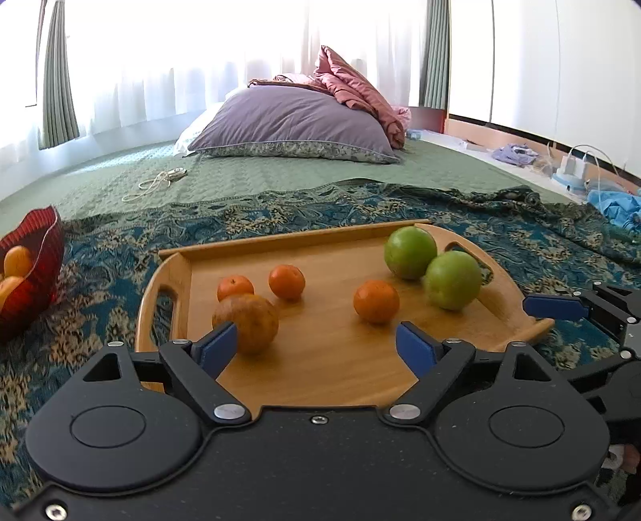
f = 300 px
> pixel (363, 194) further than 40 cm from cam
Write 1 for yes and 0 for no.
1
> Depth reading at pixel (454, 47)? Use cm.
roughly 128.9 cm
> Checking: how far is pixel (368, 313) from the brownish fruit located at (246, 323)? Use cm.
roughly 10.3 cm
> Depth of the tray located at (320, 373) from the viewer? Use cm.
roughly 21.3 cm
